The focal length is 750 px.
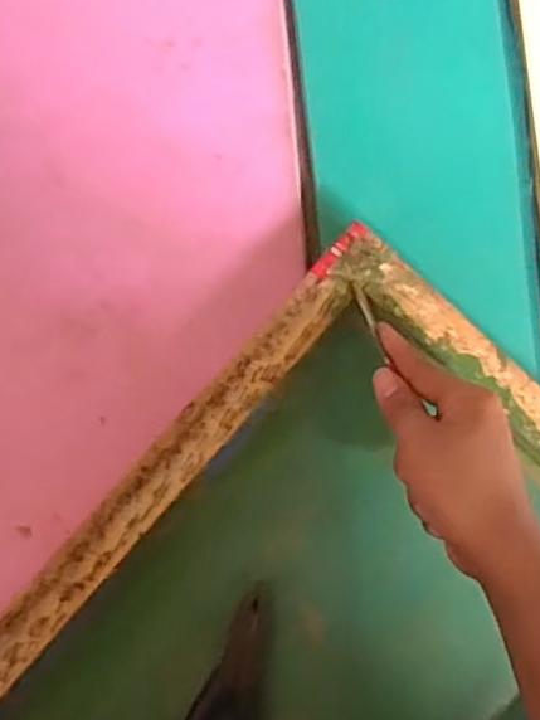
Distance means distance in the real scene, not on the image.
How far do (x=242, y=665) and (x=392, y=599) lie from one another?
0.110 metres

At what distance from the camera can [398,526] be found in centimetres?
52.1

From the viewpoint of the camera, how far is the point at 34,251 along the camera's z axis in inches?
20.18

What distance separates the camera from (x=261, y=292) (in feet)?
1.745

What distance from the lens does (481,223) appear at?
0.548 meters

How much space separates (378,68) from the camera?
546 millimetres

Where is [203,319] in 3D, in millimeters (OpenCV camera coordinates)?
(-47, -29, 529)

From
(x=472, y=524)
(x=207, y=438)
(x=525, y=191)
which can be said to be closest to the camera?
(x=472, y=524)

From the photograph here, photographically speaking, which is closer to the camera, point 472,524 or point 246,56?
point 472,524

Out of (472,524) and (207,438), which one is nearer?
(472,524)

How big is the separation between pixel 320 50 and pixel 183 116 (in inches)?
4.50

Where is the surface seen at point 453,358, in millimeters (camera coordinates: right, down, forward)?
(126, -1, 508)

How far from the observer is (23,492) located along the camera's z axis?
1.658 feet

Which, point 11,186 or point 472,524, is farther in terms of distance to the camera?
point 11,186

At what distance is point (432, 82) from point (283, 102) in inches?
4.54

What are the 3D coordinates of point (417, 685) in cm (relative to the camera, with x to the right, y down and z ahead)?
(10.1, 22.1, 51.8)

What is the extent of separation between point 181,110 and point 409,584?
37.0 cm

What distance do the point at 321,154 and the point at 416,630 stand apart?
34.5cm

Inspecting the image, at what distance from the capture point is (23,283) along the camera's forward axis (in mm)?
510

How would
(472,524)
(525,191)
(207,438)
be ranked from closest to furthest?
(472,524) → (207,438) → (525,191)

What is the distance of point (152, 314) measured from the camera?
0.525 metres

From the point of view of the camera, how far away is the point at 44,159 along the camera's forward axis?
0.515 meters

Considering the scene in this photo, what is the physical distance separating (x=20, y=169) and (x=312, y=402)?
256 mm
